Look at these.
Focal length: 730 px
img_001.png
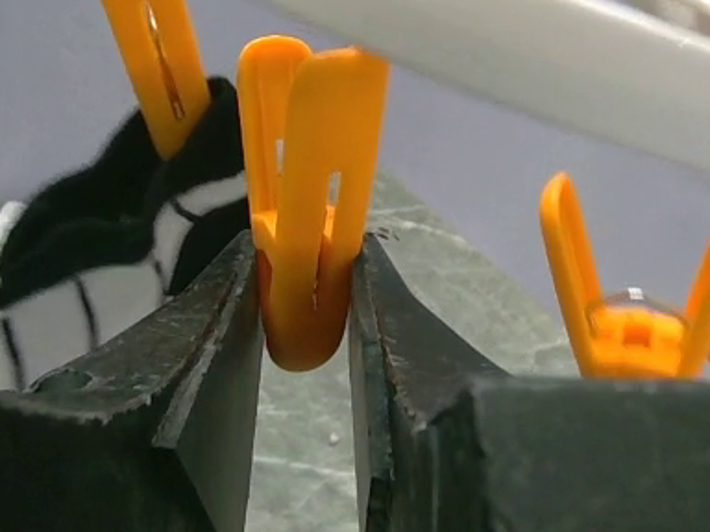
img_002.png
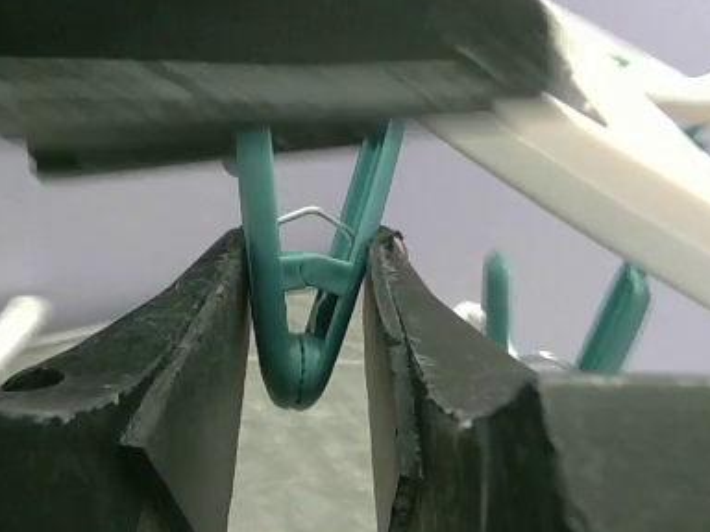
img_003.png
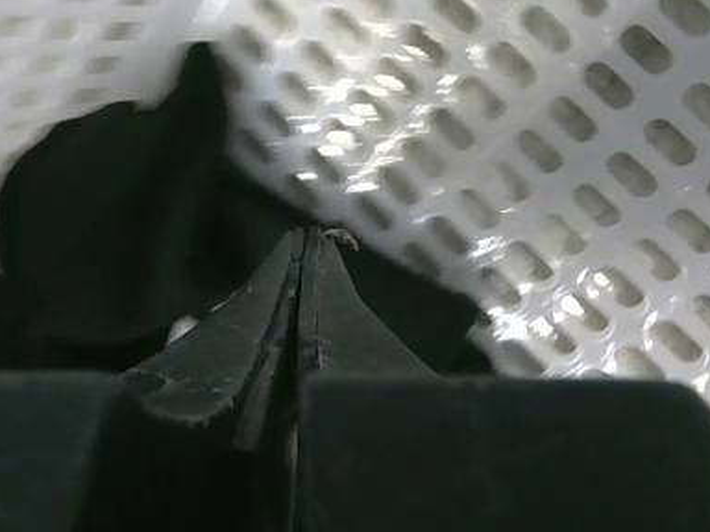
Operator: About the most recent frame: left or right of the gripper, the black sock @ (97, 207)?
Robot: left
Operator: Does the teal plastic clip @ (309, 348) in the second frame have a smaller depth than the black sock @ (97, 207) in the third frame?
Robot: yes
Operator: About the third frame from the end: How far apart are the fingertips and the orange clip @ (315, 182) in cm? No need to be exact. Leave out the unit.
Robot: 4
